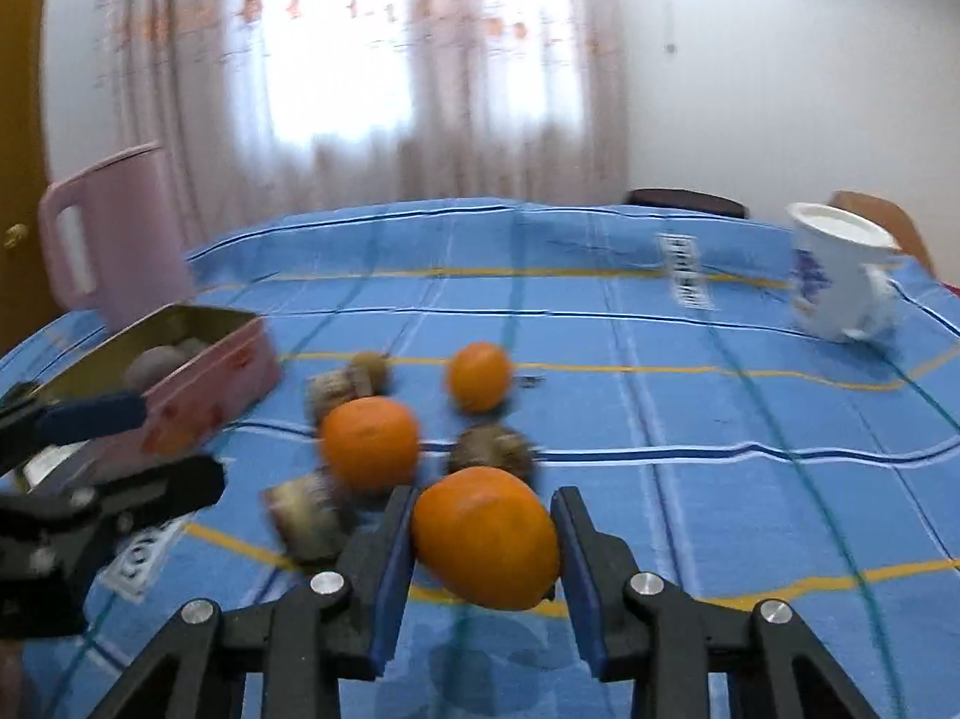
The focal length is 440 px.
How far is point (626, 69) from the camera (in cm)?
192.8
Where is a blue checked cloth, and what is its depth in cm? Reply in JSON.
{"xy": [743, 504], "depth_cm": 15.9}
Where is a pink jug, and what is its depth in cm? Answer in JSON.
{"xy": [114, 266], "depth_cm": 37.1}
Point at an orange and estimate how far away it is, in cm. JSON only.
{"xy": [483, 534], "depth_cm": 9.6}
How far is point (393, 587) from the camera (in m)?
0.08
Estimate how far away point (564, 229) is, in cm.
39.8
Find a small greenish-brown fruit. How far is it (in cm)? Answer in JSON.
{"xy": [486, 446], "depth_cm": 18.1}
